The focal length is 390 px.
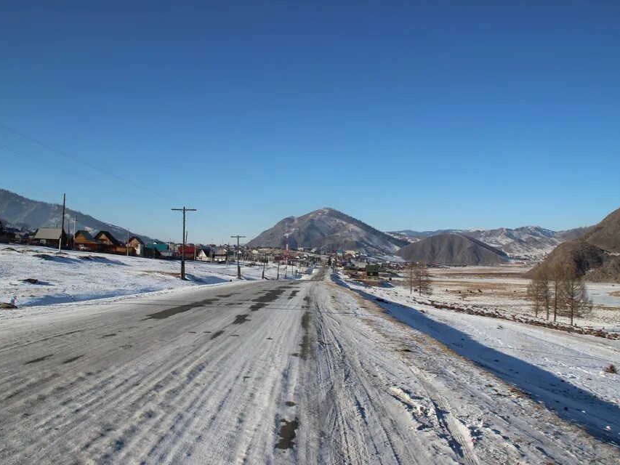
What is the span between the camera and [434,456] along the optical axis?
4.44 meters

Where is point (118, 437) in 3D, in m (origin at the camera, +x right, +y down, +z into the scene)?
(-2.16, 2.32, 4.49)

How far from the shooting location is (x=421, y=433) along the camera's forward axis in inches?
200

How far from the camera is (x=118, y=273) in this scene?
40.6 meters

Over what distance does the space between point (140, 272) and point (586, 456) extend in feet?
154

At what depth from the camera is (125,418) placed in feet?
16.4

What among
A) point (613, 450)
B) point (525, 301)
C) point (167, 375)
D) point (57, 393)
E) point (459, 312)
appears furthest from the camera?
point (525, 301)

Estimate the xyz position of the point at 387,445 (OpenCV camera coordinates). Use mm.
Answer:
(945, 2579, 4720)

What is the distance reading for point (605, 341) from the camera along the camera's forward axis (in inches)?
1158

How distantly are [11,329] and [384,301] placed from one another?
3170cm

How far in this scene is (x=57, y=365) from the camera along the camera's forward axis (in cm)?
737

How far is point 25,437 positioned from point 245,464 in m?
2.48

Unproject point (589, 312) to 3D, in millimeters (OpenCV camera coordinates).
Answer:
(37876, 10938, 52015)

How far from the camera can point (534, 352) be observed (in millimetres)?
18724

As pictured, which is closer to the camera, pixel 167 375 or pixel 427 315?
pixel 167 375

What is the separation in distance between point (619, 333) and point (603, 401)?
120 ft

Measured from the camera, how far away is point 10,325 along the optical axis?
38.4ft

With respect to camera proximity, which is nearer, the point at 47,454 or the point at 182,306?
the point at 47,454

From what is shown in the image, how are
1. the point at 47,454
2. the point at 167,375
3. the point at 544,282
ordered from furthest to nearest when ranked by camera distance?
the point at 544,282
the point at 167,375
the point at 47,454

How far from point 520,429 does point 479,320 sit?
98.4ft

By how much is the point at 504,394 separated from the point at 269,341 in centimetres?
604

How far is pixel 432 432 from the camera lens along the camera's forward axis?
5121mm

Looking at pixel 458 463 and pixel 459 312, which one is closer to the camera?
pixel 458 463
